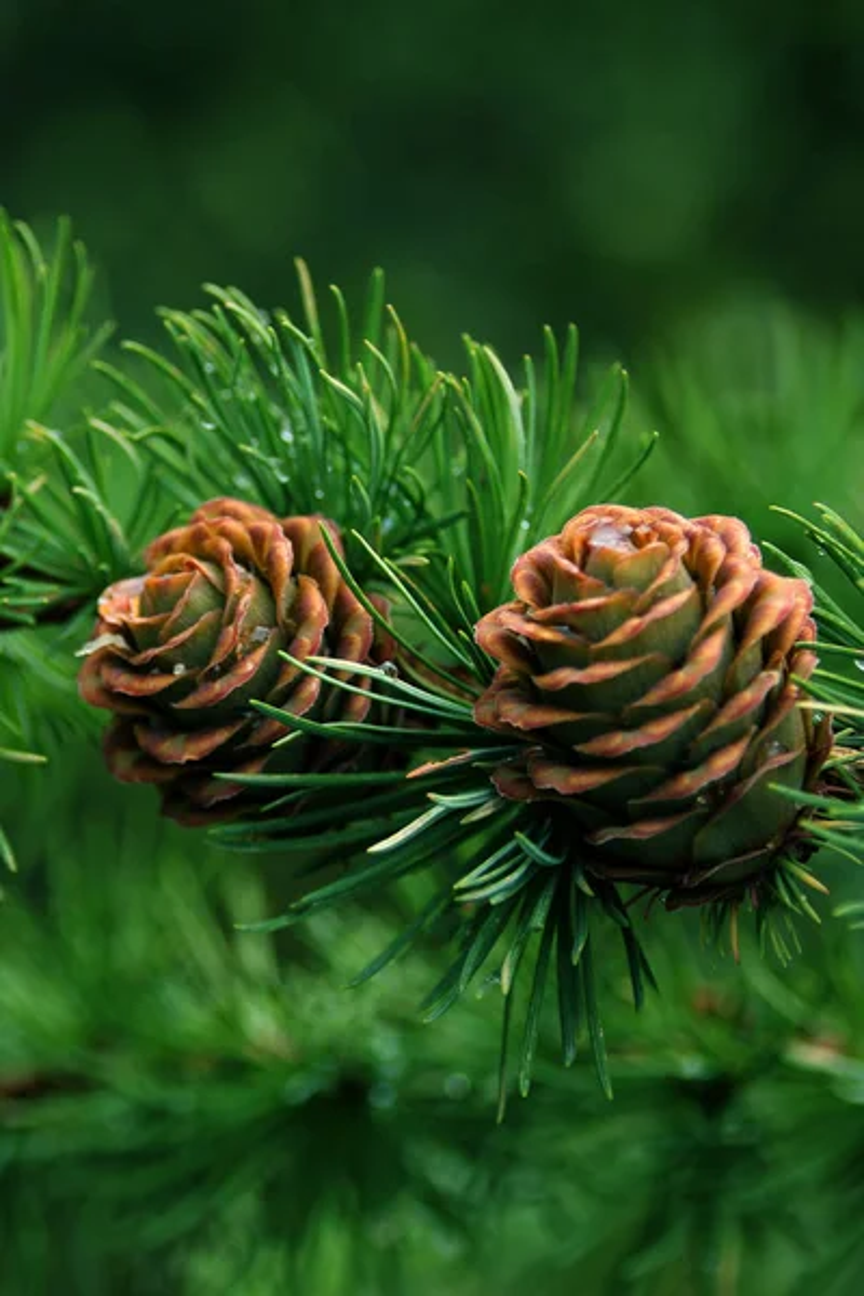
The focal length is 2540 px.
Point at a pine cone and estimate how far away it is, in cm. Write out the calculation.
Position in the image: (657, 696)
Endpoints: (597, 506), (726, 895)
Size in pixels = √((726 − 597)² + (895 − 506)²) = 410 px
True size ≈ 2.8 cm
Distance from the camera = focal length × true size ÷ size in pixels = 2540 × 2.8 ÷ 410 = 17.3 cm
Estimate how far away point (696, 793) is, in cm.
17.2
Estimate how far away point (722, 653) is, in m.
0.172
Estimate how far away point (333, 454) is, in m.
0.207
